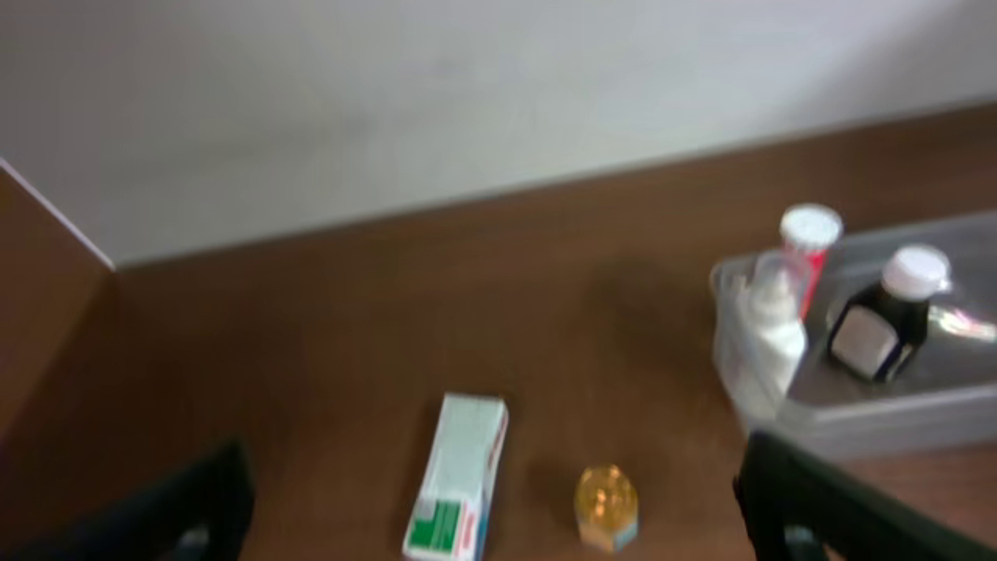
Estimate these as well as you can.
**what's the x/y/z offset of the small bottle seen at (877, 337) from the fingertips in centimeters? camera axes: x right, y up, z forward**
(27.4, -0.7, 26.7)

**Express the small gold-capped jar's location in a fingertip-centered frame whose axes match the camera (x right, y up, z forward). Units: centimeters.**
(7.1, -10.4, 23.2)

